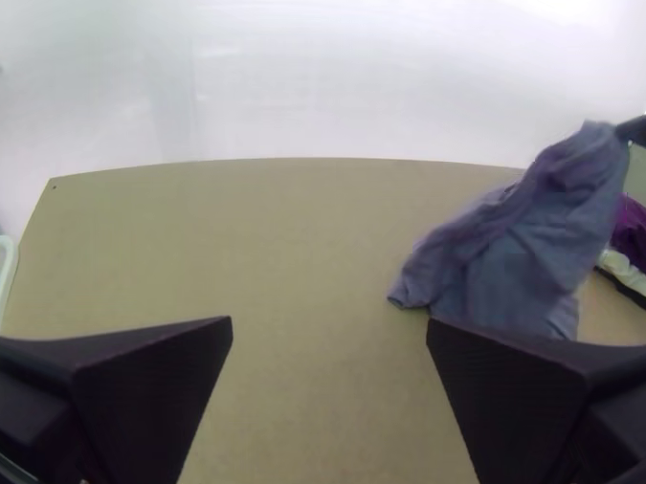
Taking depth into account, what's the distance between the surface at (127, 238) and the surface at (271, 325)?
0.210 m
Give me the range from the camera to the surface at (447, 178).
0.505 m
What depth would a depth sensor at the camera report for the surface at (271, 325)?
0.313 m
Estimate depth: the surface at (418, 323).
0.333 m
What's the spatial distance between the surface at (509, 128) and the surface at (183, 231)?
0.695 m
